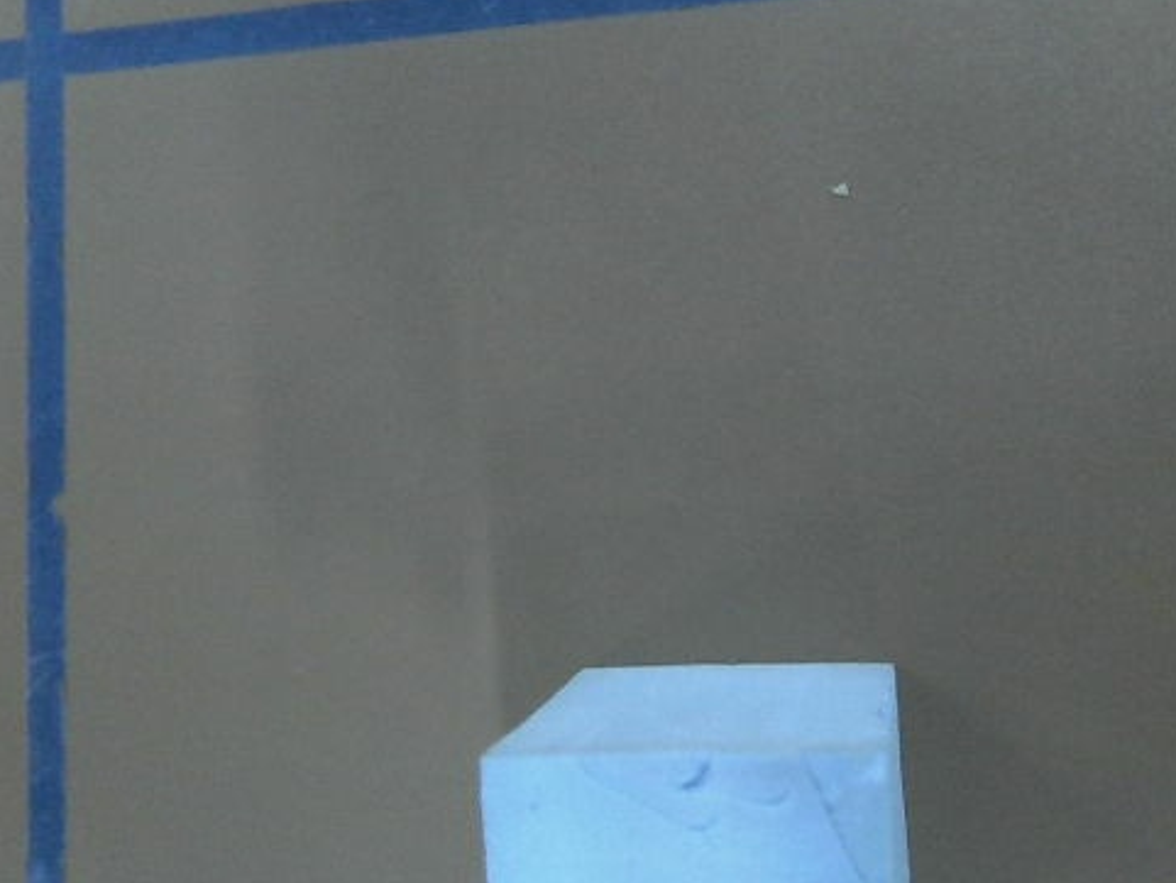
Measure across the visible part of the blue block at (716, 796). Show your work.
Actual span ≈ 6.2 cm
Edge pixels: (482, 796), (900, 796)
Span in pixels = 900 - 482 = 418 px
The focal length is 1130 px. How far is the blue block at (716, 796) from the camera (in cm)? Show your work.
Depth = focal length * actual span / span in pixels = 1130 * 6.2 / 418 = 16.8 cm
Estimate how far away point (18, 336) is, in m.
0.26
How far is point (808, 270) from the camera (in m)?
0.22
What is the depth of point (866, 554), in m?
0.22
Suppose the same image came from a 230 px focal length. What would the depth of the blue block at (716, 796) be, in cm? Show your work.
Depth = focal length * actual span / span in pixels = 230 * 6.2 / 418 = 3.4 cm
